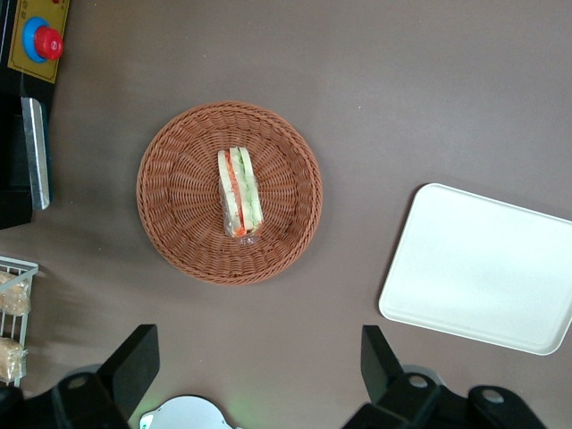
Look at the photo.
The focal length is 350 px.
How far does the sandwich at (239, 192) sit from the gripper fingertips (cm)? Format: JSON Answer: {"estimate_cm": 36.2}
